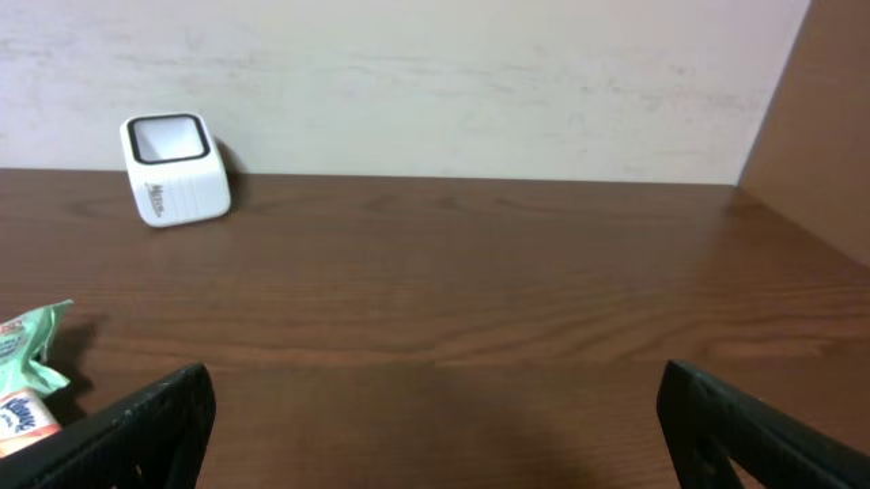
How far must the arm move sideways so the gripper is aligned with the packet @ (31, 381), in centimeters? 23.3 cm left, approximately.
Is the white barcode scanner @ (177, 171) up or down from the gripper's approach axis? Move down.
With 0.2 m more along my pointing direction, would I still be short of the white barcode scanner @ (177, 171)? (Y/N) Y.
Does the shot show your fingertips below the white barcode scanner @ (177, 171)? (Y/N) Y.
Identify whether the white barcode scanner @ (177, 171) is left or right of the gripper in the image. Left, no doubt.
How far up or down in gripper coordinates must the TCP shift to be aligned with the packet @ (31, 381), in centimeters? Go 10.7 cm down.
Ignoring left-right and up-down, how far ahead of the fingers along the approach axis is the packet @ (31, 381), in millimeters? 124 mm ahead.
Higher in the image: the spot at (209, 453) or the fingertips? The fingertips are higher in the image.
